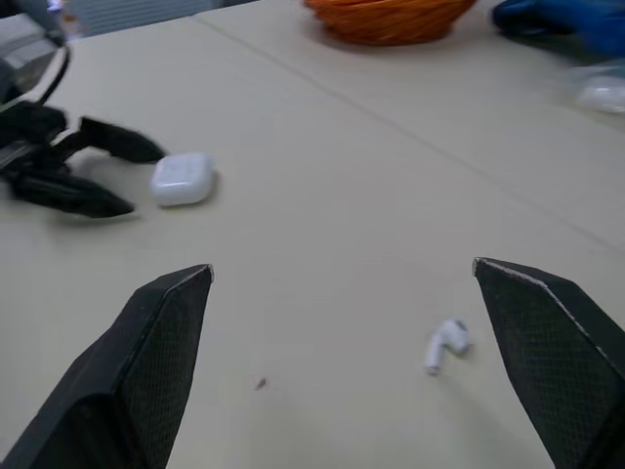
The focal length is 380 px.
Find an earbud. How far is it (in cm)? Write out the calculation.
Position in the image: (447, 342)
Edges: (424, 360), (466, 329)
Apparent span = sqrt((466 - 424)**2 + (360 - 329)**2) = 52 px
Physical span ~ 2.5 cm
Distance from the camera = focal length * physical span / apparent span = 380 * 2.5 / 52 = 18.3 cm
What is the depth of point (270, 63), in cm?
47.3
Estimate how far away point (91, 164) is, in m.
0.331
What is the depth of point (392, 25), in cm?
47.1
